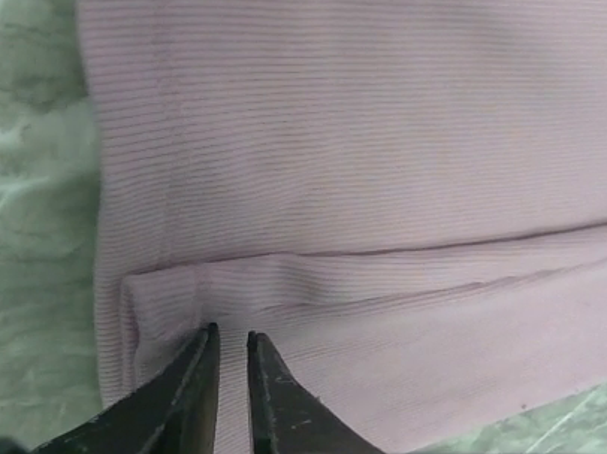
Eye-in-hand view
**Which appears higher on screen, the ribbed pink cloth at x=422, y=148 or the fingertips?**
In the image, the ribbed pink cloth at x=422, y=148 appears higher than the fingertips.

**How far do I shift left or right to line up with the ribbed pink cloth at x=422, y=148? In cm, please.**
5.0 centimetres to the right or so.

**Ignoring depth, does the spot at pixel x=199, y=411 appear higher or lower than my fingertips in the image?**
The spot at pixel x=199, y=411 is lower in the image.

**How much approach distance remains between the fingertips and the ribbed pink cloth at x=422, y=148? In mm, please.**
Looks like 43 millimetres.

